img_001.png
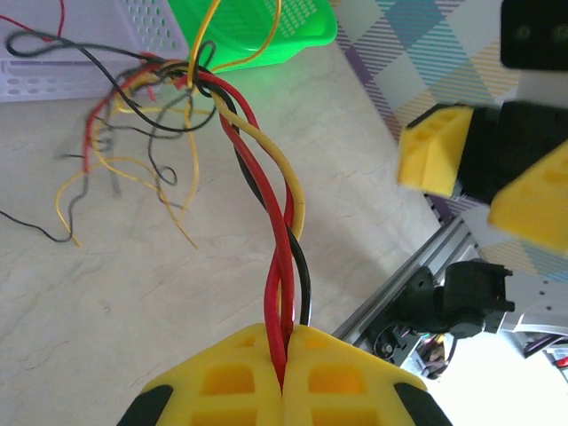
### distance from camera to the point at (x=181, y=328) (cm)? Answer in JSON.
{"value_cm": 34.3}

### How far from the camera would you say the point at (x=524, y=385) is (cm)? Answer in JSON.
{"value_cm": 65.8}

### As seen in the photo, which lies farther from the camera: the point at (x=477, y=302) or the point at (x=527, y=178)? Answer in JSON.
{"value": "point at (x=477, y=302)"}

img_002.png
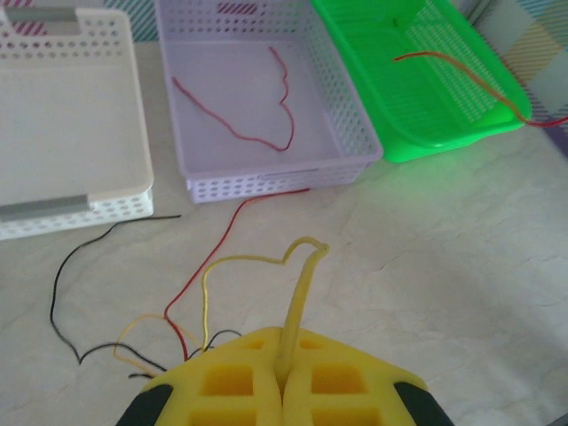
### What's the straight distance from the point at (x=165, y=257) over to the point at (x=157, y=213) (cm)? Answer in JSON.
{"value_cm": 6.0}

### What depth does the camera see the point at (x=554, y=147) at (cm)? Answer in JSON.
{"value_cm": 64.3}

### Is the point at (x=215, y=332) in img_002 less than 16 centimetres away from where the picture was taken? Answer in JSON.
{"value": false}

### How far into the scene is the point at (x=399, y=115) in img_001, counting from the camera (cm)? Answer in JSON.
{"value_cm": 75.4}

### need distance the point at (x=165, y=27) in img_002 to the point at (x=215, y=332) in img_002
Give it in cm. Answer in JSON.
{"value_cm": 46.6}

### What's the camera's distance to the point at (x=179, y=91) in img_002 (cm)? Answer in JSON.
{"value_cm": 52.7}

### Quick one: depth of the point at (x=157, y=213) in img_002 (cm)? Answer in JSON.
{"value_cm": 43.7}

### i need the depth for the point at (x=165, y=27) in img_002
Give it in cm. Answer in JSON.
{"value_cm": 54.3}

